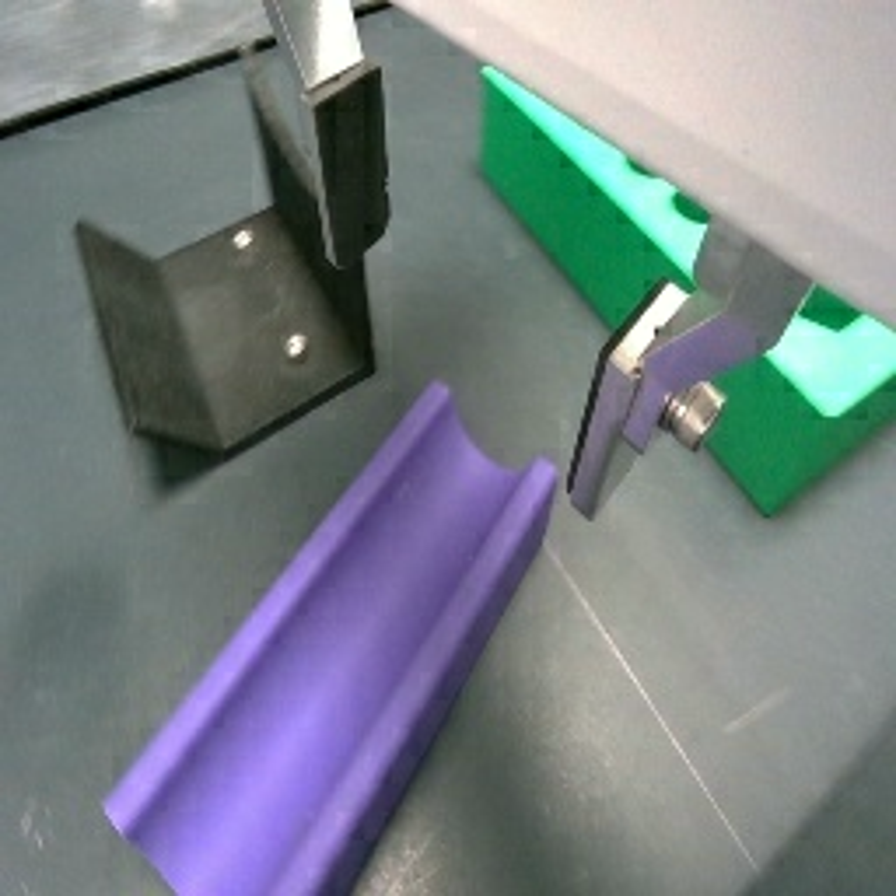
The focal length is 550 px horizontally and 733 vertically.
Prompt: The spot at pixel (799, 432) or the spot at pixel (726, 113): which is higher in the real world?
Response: spot at pixel (726, 113)

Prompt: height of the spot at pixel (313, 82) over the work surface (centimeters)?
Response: 12.7

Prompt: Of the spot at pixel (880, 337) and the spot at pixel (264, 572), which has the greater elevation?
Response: spot at pixel (880, 337)

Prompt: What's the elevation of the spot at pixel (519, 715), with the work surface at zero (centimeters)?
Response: 0.0

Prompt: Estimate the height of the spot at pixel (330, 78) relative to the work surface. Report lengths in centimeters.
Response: 12.6

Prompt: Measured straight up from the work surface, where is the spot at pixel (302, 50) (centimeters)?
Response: 13.3

